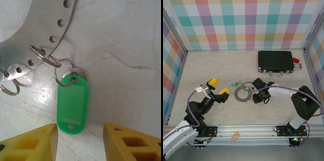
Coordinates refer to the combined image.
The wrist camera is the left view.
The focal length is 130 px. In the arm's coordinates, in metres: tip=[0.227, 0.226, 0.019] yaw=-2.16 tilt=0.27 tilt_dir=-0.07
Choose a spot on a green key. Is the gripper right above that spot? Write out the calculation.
Green key: at (72, 104)
Going straight down, the gripper lands at: (81, 125)
Error right in the image ~ -0.007 m
Error up in the image ~ 0.017 m
Image right, in the arm's axes = (cos(yaw), sin(yaw)) = (cos(-2.16), sin(-2.16)) = (-0.556, -0.831)
Image up, in the arm's axes = (-sin(yaw), cos(yaw)) = (0.831, -0.556)
Move = error right * image right + error up * image up = -0.007 * (-0.556, -0.831) + 0.017 * (0.831, -0.556) = (0.018, -0.004) m
New position = tip + move = (0.227, 0.226) + (0.018, -0.004) = (0.245, 0.222) m
Distance to move = sqrt(0.018**2 + (-0.004)**2) = 0.018 m
Lined up (within 0.02 m)? 0.018 < 0.02, so yes
